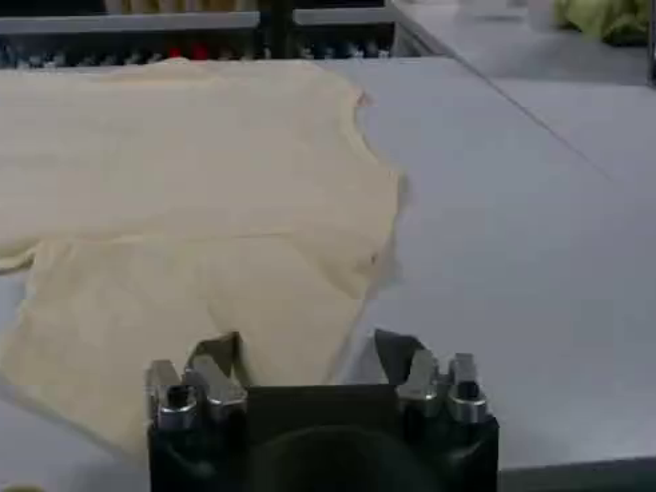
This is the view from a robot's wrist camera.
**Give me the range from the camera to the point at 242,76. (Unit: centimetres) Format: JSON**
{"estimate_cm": 58.1}

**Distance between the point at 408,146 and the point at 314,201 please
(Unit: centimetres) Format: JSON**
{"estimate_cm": 13.6}

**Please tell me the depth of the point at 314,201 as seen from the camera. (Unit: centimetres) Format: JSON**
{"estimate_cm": 34.6}

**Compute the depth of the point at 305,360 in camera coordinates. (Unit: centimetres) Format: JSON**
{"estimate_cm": 22.5}

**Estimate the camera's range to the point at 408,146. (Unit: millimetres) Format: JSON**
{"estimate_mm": 431}

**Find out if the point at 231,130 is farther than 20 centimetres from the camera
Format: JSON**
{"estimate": true}

